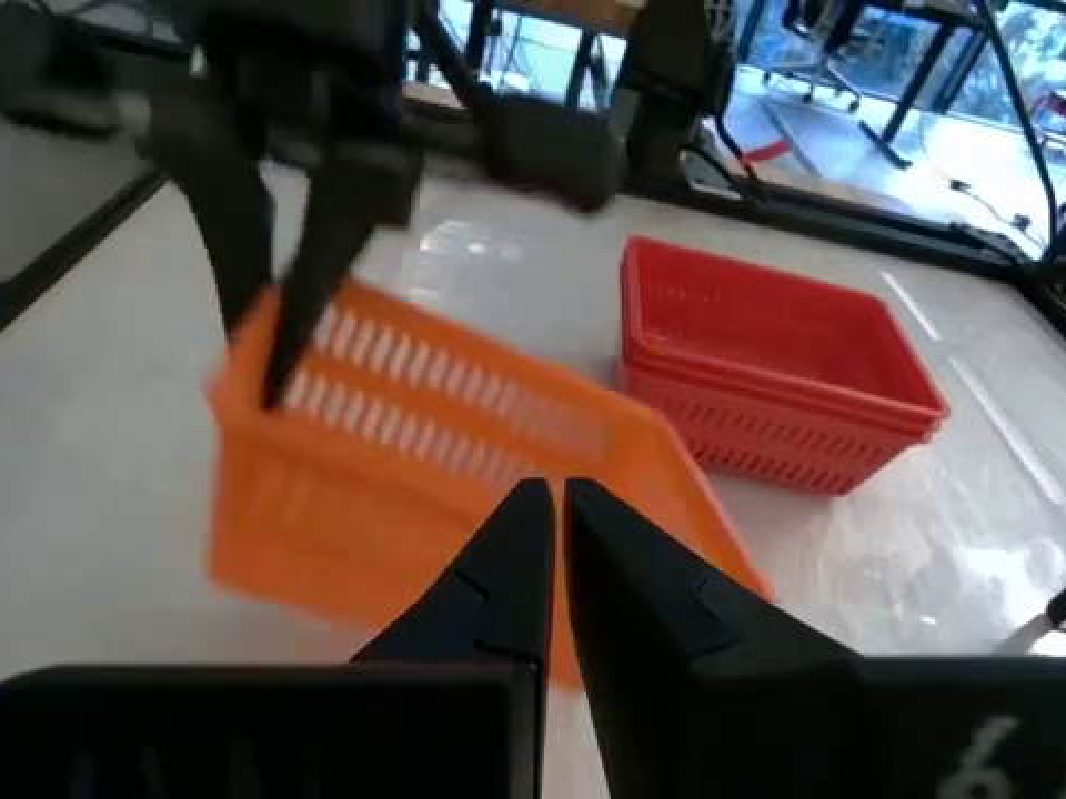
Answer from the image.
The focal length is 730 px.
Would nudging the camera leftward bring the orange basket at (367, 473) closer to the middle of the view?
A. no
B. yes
B.
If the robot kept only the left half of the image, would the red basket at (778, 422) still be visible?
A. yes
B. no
B.
